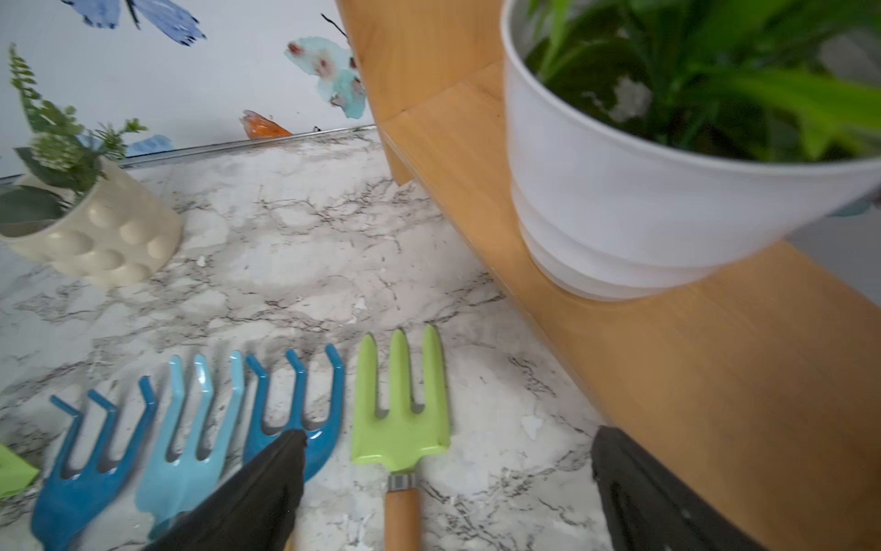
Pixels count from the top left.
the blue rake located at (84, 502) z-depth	22.3 cm.
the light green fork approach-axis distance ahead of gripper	8.2 cm.
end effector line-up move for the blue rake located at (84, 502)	25.9 cm left, 14.9 cm down.
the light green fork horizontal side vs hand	Left.
